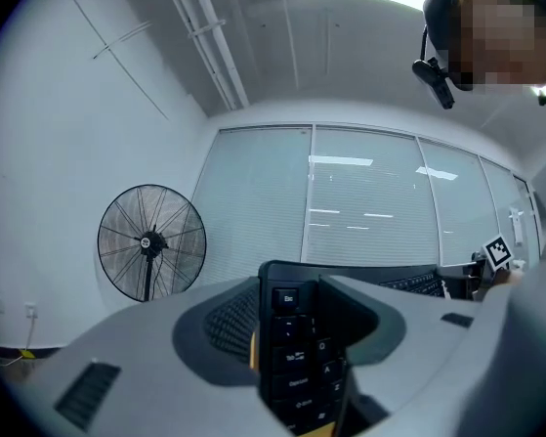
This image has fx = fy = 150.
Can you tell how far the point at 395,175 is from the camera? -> About 938 millimetres from the camera.
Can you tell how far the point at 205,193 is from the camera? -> About 1299 millimetres from the camera.
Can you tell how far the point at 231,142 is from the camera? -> About 1398 millimetres from the camera.
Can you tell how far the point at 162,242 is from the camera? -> About 896 millimetres from the camera.
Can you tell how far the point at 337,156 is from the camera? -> About 1096 millimetres from the camera.
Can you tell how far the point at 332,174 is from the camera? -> About 1070 millimetres from the camera.
